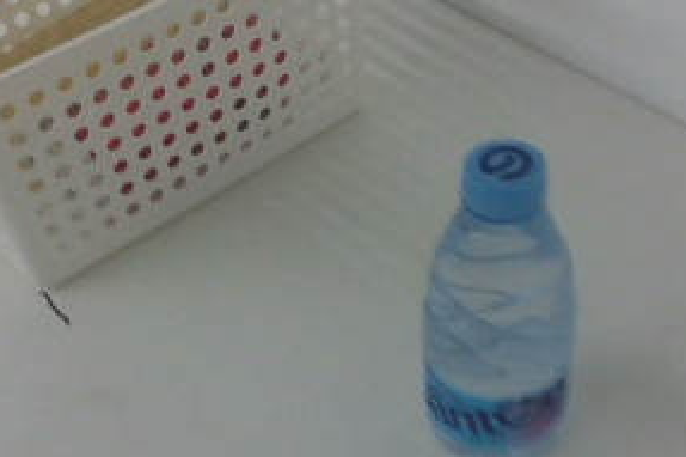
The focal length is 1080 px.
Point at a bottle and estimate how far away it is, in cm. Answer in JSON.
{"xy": [498, 312], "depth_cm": 42.4}
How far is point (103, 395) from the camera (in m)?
0.549
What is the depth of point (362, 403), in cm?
53.8
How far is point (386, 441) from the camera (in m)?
0.522
